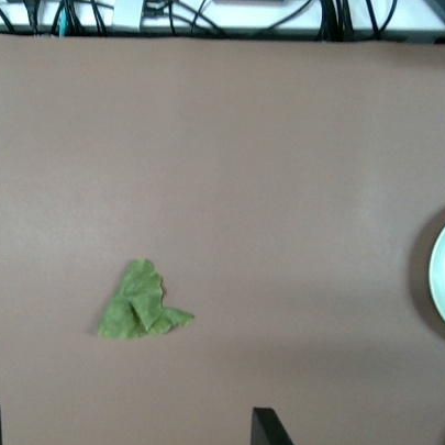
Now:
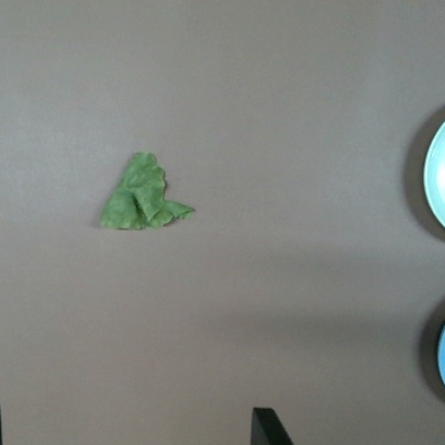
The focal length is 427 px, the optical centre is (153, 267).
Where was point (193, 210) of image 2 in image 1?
[193, 317]
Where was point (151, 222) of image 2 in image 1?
[149, 331]
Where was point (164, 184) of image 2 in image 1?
[162, 290]
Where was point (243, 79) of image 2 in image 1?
[238, 186]
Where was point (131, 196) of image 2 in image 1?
[128, 304]
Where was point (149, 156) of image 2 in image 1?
[146, 263]
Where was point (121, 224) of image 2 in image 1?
[118, 334]
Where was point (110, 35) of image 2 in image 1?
[105, 146]
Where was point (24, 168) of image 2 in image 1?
[19, 276]
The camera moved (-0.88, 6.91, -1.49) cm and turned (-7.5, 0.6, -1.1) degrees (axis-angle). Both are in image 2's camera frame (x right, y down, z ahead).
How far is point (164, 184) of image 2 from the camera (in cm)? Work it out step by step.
Same point in image 1: (162, 290)
Lens distortion: small
With the camera's turn undone = (162, 290) rotated by (7.5, -0.6, 1.1) degrees = (158, 234)
Parallax in y = 234 - 184 = 50 px
Pixels from centre = 234 - 267 = -33 px
Depth = (focal length * move down - pixels from centre * move ahead) / parallax = (427 * 6.91 - (-33) * (-1.49)) / 50 = (2950.57 - 49.17) / 50 = 2901.4 / 50 = 58.0 cm
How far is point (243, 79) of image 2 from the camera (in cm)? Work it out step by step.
Same point in image 1: (238, 186)
Lens distortion: small
With the camera's turn undone = (238, 186) rotated by (7.5, -0.6, 1.1) degrees = (238, 128)
Parallax in y = 128 - 79 = 49 px
Pixels from centre = 128 - 267 = -139 px
Depth = (focal length * move down - pixels from centre * move ahead) / parallax = (427 * 6.91 - (-139) * (-1.49)) / 49 = (2950.57 - 207.11) / 49 = 2743.46 / 49 = 56.0 cm
